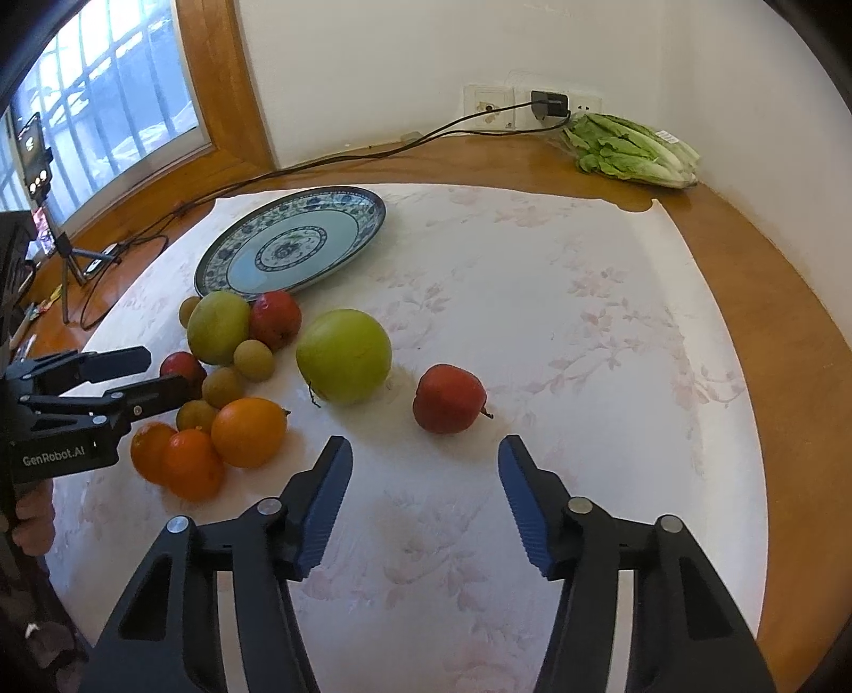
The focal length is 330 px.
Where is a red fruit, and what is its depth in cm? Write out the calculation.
Location: (451, 395)
Endpoints: (412, 408), (484, 388)
Size in pixels = √((484 − 412)² + (408 − 388)²) = 75 px
Real size ≈ 3.2 cm
Distance from the camera = focal length × real size / size in pixels = 330 × 3.2 / 75 = 14.1 cm
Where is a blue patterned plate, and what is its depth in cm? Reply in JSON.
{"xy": [300, 236], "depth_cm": 26.4}
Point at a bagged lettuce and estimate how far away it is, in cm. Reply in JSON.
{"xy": [616, 147], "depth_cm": 32.2}
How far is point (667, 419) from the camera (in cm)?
13.6
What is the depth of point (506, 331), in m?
0.18
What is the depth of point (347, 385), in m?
0.14
